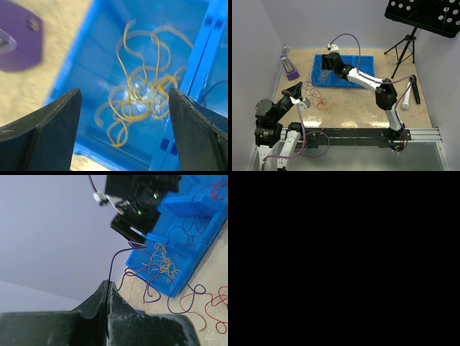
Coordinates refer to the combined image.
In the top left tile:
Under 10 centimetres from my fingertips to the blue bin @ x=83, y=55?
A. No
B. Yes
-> A
